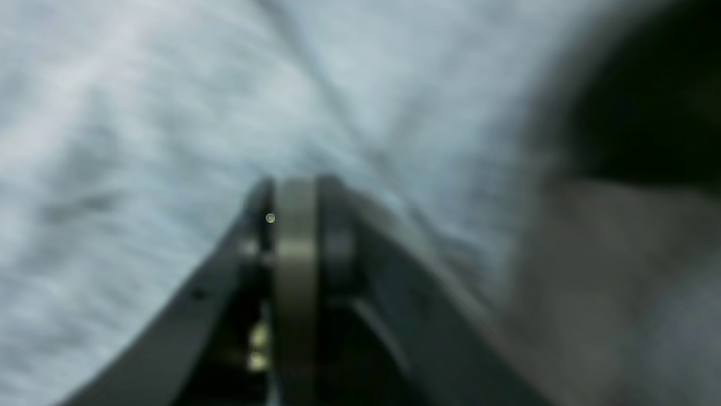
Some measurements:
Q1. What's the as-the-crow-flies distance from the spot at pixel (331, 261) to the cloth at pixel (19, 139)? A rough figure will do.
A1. 123 mm

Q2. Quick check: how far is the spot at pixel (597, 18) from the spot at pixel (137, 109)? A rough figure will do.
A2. 119 mm

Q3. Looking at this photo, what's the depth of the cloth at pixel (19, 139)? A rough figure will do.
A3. 159 mm

